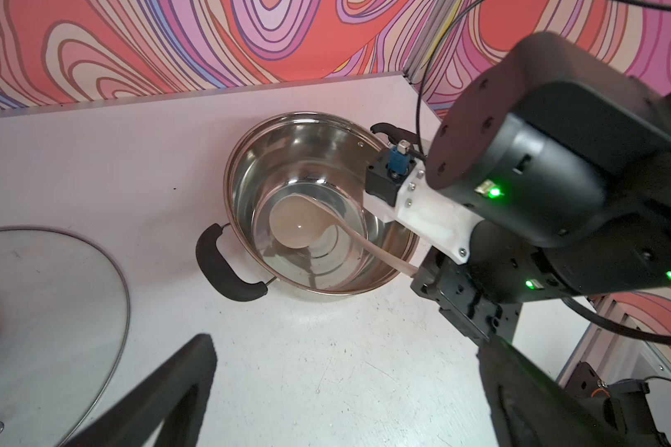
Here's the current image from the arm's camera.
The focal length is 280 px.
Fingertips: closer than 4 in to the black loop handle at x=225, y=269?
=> No
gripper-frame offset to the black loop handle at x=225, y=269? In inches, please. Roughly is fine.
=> 5 in left / 4 in down / 6 in forward
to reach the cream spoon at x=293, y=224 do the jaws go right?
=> No
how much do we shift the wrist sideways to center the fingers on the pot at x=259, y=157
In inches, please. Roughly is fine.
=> 5 in left
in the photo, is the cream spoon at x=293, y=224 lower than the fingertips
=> No
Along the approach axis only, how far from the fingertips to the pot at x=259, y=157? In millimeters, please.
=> 304 mm
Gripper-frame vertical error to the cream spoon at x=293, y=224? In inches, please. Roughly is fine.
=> 5 in down
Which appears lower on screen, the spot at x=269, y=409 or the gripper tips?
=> The spot at x=269, y=409
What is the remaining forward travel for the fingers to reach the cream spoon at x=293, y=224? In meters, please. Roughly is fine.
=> 0.26 m
